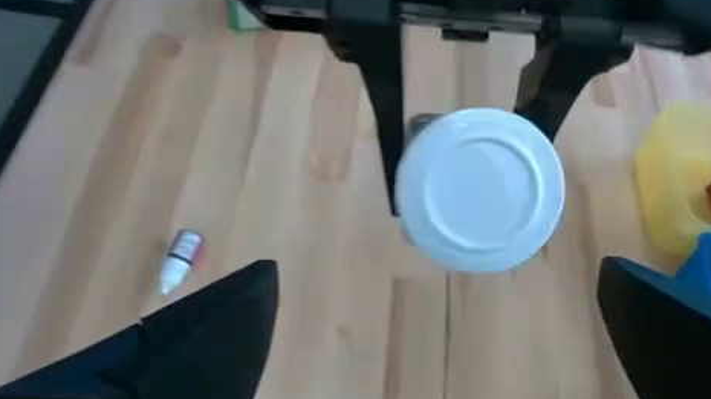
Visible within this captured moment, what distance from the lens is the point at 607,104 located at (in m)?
0.49

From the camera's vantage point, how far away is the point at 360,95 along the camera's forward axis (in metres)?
0.48

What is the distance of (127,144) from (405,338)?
28.5 cm

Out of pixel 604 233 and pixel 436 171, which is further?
pixel 604 233

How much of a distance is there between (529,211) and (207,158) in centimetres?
36.0

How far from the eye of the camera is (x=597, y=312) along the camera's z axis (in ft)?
1.27

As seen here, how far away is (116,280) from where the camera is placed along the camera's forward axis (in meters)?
0.39

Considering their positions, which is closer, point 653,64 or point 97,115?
point 97,115

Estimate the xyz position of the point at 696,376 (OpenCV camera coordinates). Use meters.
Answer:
(0.054, 0.028, 0.073)

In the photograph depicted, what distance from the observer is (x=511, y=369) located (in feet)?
1.20

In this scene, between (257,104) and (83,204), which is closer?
(83,204)

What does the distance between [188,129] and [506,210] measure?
0.38 meters

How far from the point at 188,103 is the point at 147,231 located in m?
0.13

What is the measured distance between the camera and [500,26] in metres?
0.19

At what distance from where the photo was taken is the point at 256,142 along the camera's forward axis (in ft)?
1.48

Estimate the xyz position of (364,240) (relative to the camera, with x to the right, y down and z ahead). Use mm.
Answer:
(8, 34, 409)

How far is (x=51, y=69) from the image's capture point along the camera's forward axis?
18.75 inches

